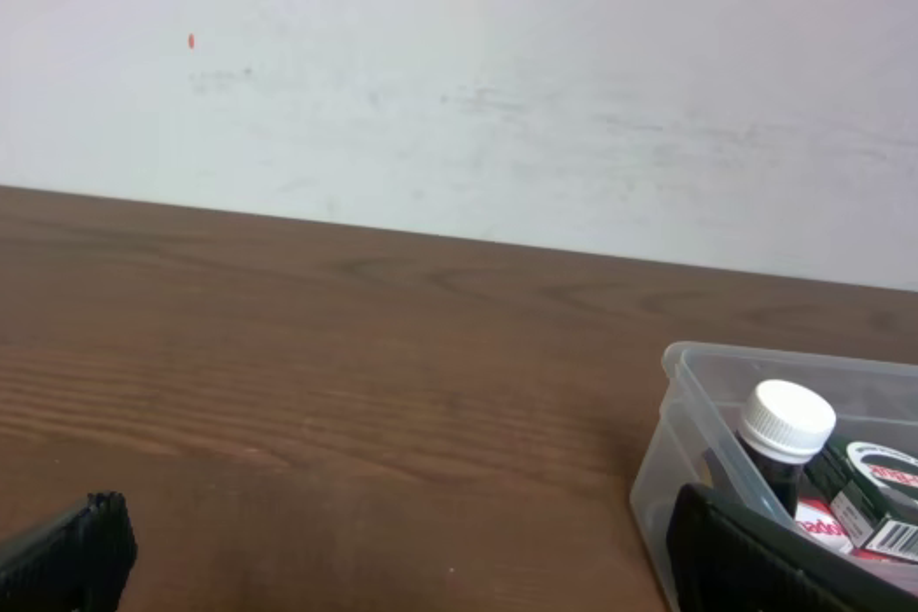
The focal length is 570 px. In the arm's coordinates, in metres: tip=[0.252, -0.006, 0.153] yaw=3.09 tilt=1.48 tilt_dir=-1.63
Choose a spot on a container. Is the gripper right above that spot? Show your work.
Container: at (882, 394)
Going straight down, the gripper lands: below the image
Gap right in the image ≈ 0.273 m
Gap up in the image ≈ 0.168 m
Image right, in the arm's axes = (cos(yaw), sin(yaw)) = (cos(3.09), sin(3.09)) = (-0.999, 0.052)
Image up, in the arm's axes = (-sin(yaw), cos(yaw)) = (-0.052, -0.999)
Move = gap right * image right + gap up * image up = 0.273 * (-0.999, 0.052) + 0.168 * (-0.052, -0.999) = (-0.281, -0.154) m
Goal = tip + move = (0.252, -0.006) + (-0.281, -0.154) = (-0.029, -0.160) m
Distance to move = sqrt((-0.281)^2 + (-0.154)^2) = 0.320 m
Lined up (within 0.02 m)? 0.320 >= 0.02, so no
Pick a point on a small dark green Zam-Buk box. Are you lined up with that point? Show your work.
Small dark green Zam-Buk box: at (878, 483)
Going straight down, the gripper lands: below the image
Gap right in the image ≈ 0.250 m
Gap up in the image ≈ 0.124 m
Image right, in the arm's axes = (cos(yaw), sin(yaw)) = (cos(3.09), sin(3.09)) = (-0.999, 0.052)
Image up, in the arm's axes = (-sin(yaw), cos(yaw)) = (-0.052, -0.999)
Move = gap right * image right + gap up * image up = 0.250 * (-0.999, 0.052) + 0.124 * (-0.052, -0.999) = (-0.256, -0.111) m
Goal = tip + move = (0.252, -0.006) + (-0.256, -0.111) = (-0.004, -0.117) m
Distance to move = sqrt((-0.256)^2 + (-0.111)^2) = 0.279 m
Lined up (within 0.02 m)? 0.279 >= 0.02, so no
